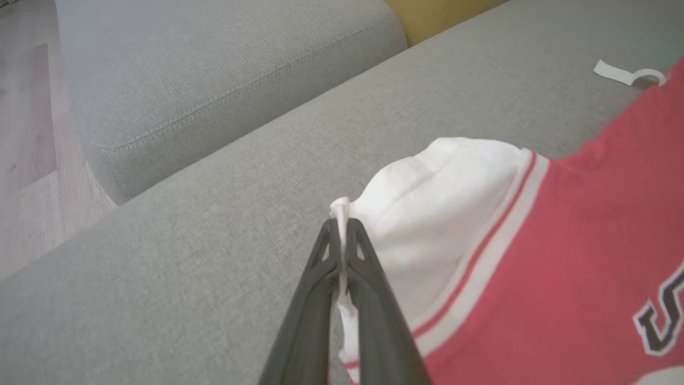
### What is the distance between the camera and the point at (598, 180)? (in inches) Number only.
6.6

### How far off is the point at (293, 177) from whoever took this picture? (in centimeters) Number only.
20.8

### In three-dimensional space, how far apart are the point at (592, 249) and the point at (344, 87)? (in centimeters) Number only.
25.6

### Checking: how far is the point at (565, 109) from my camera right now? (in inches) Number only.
8.4

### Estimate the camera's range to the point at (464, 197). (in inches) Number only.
5.4

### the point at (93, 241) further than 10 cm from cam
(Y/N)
Y

